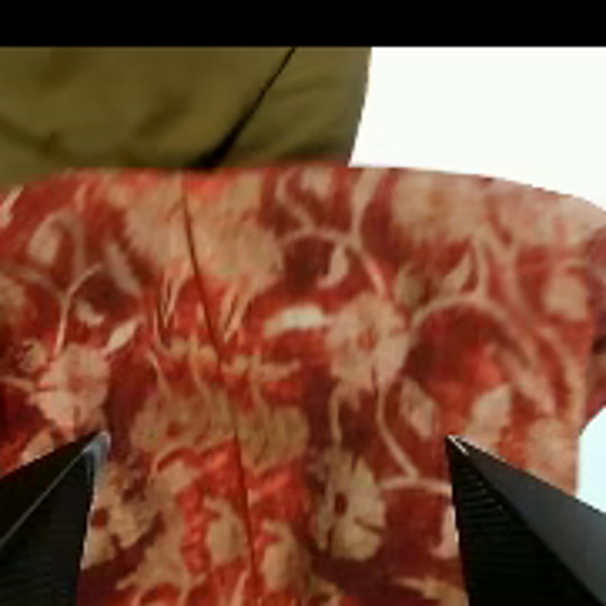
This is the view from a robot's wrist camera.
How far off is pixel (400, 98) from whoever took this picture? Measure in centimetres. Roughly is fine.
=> Depth: 43 cm.
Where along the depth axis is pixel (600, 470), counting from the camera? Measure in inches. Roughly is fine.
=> 14 in, roughly.
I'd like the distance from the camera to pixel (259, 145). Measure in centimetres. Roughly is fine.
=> Approximately 44 cm.
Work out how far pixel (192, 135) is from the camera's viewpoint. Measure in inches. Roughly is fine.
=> About 18 in from the camera.
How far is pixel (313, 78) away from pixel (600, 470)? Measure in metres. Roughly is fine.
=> Looks like 0.25 m.
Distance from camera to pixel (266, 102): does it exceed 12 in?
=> Yes.
